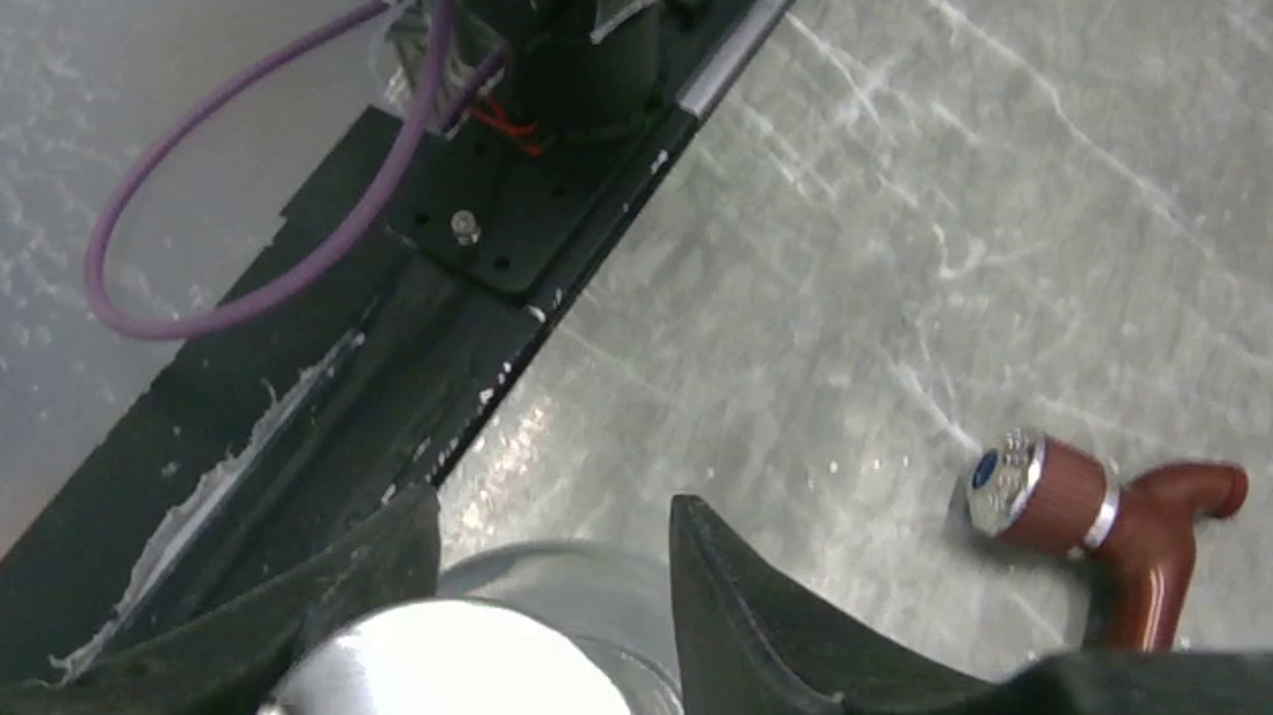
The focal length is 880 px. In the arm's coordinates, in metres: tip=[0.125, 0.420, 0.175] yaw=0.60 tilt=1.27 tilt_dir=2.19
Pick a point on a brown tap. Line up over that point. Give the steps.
Brown tap: pixel (1047, 499)
Going straight down, the gripper lands at: (596, 644)
Error right in the picture ≈ 0.142 m
Error up in the picture ≈ 0.038 m
Picture right, in the arm's axes = (cos(yaw), sin(yaw)) = (cos(0.60), sin(0.60)) = (0.825, 0.565)
Picture up, in the arm's axes = (-sin(yaw), cos(yaw)) = (-0.565, 0.825)
Move = error right × picture right + error up × picture up = 0.142 × (0.825, 0.565) + 0.038 × (-0.565, 0.825) = (0.096, 0.112) m
Goal = tip + move = (0.125, 0.420) + (0.096, 0.112) = (0.221, 0.532) m
Distance to move = √(0.096² + 0.112²) = 0.148 m
Lined up already (within 0.02 m)? 0.148 ≥ 0.02, so no
